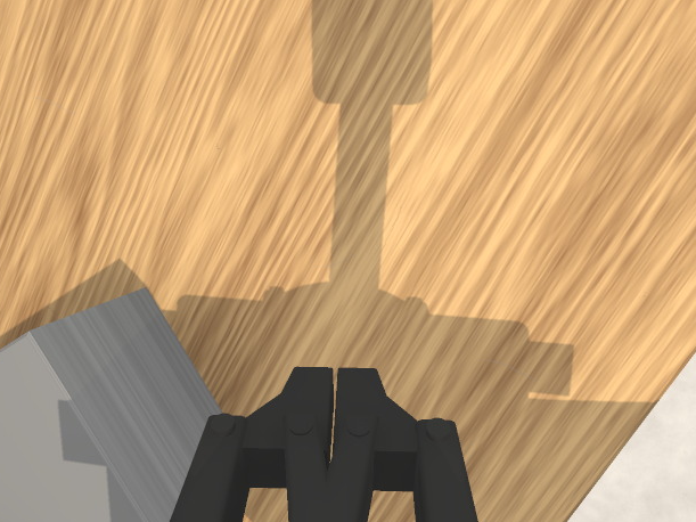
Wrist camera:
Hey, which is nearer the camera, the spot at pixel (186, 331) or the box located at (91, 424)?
the box located at (91, 424)
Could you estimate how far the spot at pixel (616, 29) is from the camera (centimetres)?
13.9 centimetres
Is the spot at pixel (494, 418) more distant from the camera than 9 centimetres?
yes
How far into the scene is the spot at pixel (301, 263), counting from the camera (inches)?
6.5 inches
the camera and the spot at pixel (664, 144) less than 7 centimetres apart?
no
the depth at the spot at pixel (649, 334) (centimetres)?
14.9 centimetres
